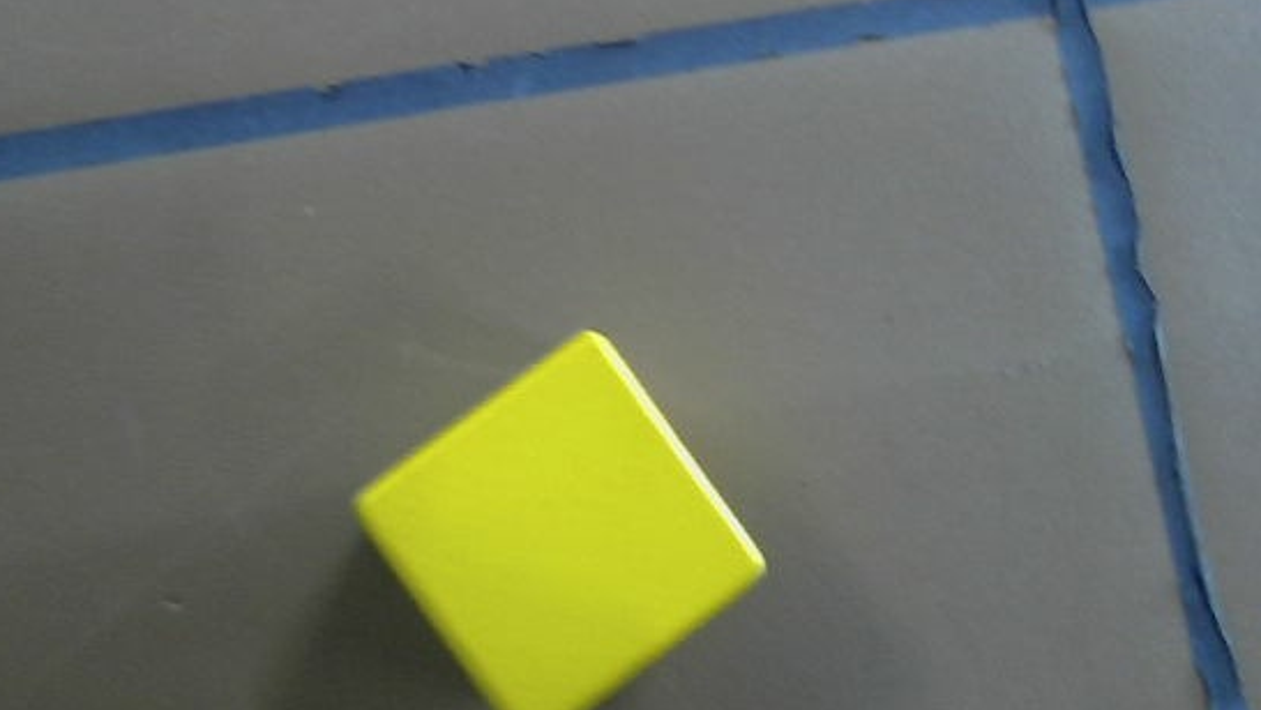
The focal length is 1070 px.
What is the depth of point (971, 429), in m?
0.229
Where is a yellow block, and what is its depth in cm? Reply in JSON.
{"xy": [554, 531], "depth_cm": 17.0}
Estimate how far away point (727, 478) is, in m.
0.224
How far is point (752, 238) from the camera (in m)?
0.229
